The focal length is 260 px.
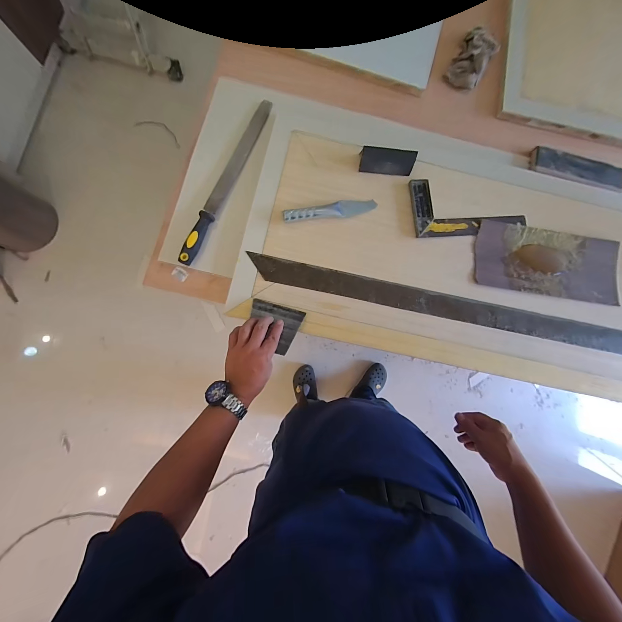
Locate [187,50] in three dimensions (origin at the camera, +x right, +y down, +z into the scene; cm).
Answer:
(-68.2, -143.9, 144.7)

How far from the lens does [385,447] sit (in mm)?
313

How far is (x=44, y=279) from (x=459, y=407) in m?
2.149

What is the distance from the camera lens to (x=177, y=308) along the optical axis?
182.2 cm

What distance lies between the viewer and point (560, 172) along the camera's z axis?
633mm

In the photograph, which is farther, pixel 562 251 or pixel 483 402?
pixel 483 402

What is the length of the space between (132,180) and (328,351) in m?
1.379

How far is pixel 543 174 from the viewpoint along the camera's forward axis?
2.074 feet

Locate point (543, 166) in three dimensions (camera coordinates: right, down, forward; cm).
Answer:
(55.5, -34.5, 62.4)

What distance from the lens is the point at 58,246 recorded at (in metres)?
1.317

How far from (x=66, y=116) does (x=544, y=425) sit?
9.441ft

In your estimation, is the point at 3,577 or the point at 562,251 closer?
the point at 562,251

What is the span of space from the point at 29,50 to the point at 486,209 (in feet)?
6.945

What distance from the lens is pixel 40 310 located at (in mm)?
1330

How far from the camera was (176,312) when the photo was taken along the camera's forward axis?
1.883 m

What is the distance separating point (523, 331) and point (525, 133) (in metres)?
0.495

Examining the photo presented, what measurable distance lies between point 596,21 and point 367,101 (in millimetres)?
692

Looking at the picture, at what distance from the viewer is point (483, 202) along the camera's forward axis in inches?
25.13

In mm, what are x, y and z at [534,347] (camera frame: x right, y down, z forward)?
(449, 73, 526)

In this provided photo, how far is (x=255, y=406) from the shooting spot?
1259 mm

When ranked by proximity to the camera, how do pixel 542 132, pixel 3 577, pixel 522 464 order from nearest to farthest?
pixel 522 464, pixel 542 132, pixel 3 577

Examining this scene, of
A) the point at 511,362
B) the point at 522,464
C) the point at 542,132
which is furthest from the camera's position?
the point at 542,132

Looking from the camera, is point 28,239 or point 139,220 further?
point 139,220
